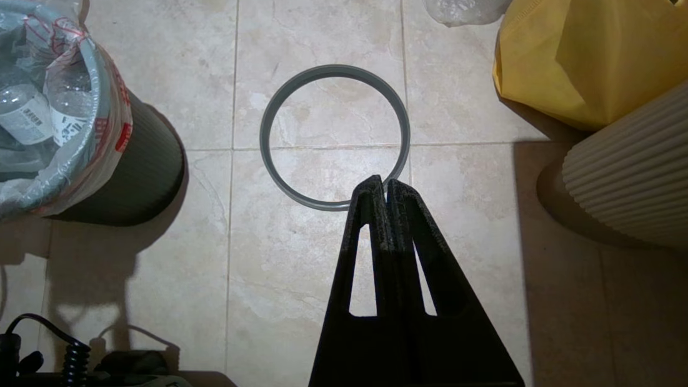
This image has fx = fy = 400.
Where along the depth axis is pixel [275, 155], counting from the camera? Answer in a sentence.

From the viewpoint of this photo, pixel [275, 155] is 69.8 cm away.

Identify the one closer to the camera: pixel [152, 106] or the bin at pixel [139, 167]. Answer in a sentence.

Between pixel [152, 106] and the bin at pixel [139, 167], the one that comes first in depth is the bin at pixel [139, 167].

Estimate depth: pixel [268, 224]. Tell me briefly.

The picture puts pixel [268, 224] at a depth of 67.7 cm.

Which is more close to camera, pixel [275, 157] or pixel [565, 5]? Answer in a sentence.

In the depth comparison of pixel [275, 157] and pixel [565, 5], the closer one is pixel [565, 5].

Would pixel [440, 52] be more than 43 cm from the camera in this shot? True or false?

True

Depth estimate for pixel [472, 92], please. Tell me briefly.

Looking through the camera, pixel [472, 92] is about 70.4 cm away.

